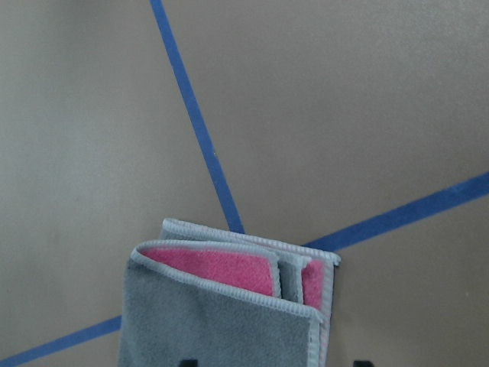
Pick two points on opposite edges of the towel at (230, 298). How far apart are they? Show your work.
Real size ≈ 13.4 cm
Opposite edges: (124, 291), (330, 306)
Apparent size = √((330 − 124)² + (306 − 291)²) = 207 px
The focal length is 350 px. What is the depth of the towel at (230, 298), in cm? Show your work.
Depth = focal length × real size ÷ apparent size = 350 × 13.4 ÷ 207 = 22.7 cm
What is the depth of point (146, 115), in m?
0.280
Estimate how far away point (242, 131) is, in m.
0.238
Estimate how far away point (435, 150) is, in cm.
18.3
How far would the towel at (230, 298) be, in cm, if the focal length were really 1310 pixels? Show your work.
Depth = focal length × real size ÷ apparent size = 1310 × 13.4 ÷ 207 = 84.8 cm
